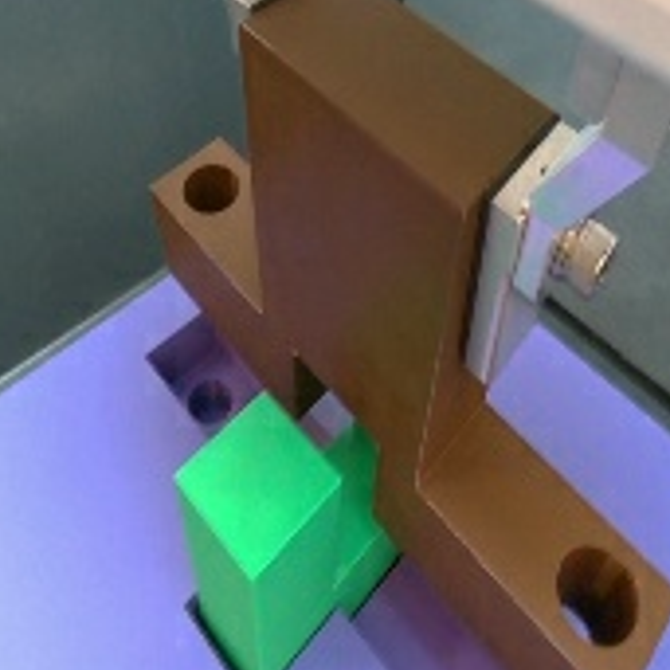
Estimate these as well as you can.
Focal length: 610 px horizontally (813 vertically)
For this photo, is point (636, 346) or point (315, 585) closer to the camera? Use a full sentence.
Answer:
Of point (636, 346) and point (315, 585), the camera is closer to point (315, 585).
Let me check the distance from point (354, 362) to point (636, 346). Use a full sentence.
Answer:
From point (354, 362) to point (636, 346) it is 22.7cm.
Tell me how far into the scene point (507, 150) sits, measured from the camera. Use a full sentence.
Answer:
Along the camera's viewing axis, point (507, 150) is 10.8cm out.
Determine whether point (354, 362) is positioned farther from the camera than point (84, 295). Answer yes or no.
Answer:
No
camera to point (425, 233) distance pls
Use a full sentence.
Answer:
Point (425, 233) sits 11.0cm from the camera.
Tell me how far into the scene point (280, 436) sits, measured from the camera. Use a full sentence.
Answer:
The z-distance from the camera to point (280, 436) is 15.8cm.
